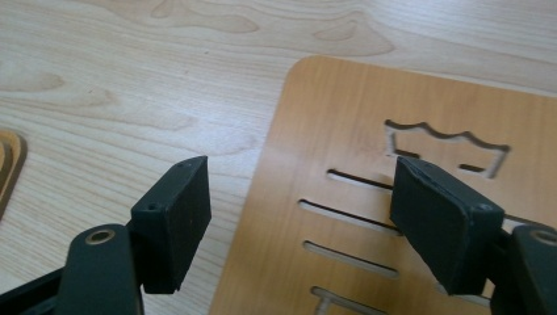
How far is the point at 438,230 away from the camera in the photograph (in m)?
0.070

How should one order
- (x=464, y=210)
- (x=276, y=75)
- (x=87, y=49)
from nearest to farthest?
(x=464, y=210) < (x=276, y=75) < (x=87, y=49)

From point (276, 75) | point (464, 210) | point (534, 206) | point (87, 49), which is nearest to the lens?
point (464, 210)

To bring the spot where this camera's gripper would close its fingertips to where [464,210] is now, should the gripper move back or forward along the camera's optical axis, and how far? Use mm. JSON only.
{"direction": "back", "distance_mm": 51}

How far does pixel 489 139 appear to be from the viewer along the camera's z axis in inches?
4.40

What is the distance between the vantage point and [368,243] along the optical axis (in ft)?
0.355

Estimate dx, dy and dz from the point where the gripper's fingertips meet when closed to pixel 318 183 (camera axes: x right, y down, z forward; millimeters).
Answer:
(8, 4, 5)

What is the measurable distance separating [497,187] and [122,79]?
0.585 ft

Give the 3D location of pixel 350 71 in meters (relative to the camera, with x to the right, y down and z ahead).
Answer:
(0.033, -0.039, 0.128)

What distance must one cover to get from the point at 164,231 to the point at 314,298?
2.64 inches

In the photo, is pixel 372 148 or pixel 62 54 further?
pixel 62 54

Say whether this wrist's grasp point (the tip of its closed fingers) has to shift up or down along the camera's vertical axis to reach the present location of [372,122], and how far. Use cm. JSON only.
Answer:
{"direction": "up", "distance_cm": 2.1}

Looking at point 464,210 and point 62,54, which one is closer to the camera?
point 464,210

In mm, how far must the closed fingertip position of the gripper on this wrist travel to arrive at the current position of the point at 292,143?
18

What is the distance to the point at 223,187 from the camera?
0.126 meters

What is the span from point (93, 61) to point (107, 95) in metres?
0.025

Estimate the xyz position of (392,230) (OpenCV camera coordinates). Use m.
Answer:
(0.043, 0.028, 0.108)

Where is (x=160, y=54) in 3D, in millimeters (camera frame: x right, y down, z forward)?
(-62, -54, 150)

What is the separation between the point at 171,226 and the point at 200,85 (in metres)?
0.092

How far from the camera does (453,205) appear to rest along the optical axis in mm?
64

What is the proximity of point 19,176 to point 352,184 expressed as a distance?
0.538 feet

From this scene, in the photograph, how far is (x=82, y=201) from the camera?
5.30 inches

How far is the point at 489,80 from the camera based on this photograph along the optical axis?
0.120 meters

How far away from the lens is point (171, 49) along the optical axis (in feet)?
0.493

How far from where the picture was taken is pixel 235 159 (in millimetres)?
128

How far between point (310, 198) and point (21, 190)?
0.470 ft

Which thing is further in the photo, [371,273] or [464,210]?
[371,273]
